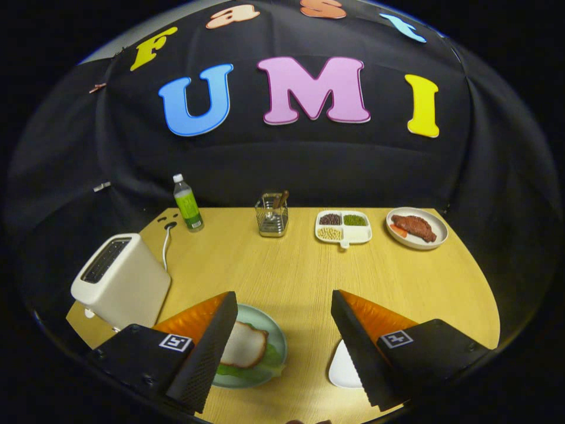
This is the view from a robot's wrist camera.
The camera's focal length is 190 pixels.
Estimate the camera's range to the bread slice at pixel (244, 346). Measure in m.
approx. 0.224 m

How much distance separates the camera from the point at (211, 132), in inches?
approx. 24.1 in

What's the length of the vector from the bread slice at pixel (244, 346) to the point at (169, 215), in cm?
approx. 73.0 cm

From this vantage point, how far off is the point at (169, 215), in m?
approx. 0.760 m

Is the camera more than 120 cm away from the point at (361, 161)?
no

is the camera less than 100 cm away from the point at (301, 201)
yes

